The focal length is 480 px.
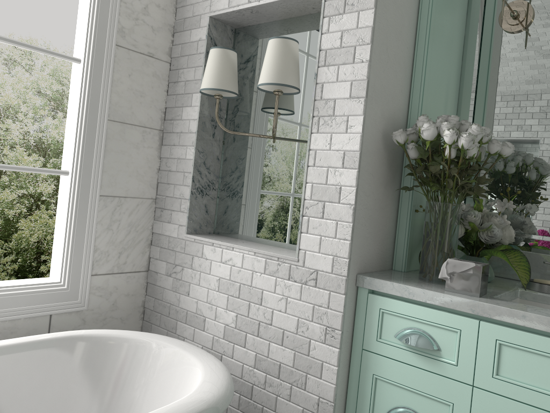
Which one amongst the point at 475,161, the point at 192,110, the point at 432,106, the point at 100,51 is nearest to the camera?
the point at 475,161

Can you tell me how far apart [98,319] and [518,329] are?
1.85 metres

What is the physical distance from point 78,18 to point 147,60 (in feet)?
1.21

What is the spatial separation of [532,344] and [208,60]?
5.57 feet

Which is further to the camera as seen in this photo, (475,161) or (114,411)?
(114,411)

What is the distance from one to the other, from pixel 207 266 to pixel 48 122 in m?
5.89

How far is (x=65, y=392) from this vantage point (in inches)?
73.6

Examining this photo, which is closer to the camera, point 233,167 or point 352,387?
point 352,387

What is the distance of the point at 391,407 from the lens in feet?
5.58

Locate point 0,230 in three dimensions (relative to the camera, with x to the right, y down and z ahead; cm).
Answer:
(-387, 63, 671)

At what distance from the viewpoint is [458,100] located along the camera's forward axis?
2.33 m

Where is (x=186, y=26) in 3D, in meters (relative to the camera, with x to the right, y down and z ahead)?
(-0.46, -0.83, 2.48)

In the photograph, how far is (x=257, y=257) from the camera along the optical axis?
2.05 m

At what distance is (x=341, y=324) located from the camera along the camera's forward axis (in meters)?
1.76

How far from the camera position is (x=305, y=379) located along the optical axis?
185cm

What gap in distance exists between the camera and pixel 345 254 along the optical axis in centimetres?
177

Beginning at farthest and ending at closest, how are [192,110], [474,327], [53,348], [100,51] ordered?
[192,110], [100,51], [53,348], [474,327]

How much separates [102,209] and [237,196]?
0.66 m

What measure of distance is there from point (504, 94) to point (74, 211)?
6.77 ft

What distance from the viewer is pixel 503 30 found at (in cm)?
223

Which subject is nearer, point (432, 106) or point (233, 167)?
point (432, 106)

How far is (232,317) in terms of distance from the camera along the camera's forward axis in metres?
2.12

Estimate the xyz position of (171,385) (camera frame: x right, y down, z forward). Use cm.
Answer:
(-40, 77, 183)
